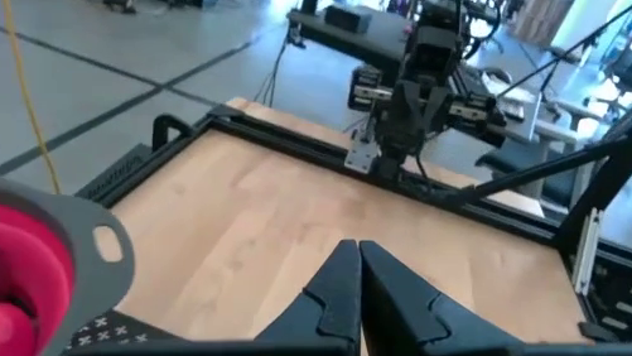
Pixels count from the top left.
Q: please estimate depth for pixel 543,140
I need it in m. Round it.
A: 1.7 m
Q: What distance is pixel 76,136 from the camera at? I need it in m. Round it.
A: 2.2 m
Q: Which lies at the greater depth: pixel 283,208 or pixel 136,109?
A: pixel 136,109
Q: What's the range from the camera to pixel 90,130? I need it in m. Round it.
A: 2.3 m
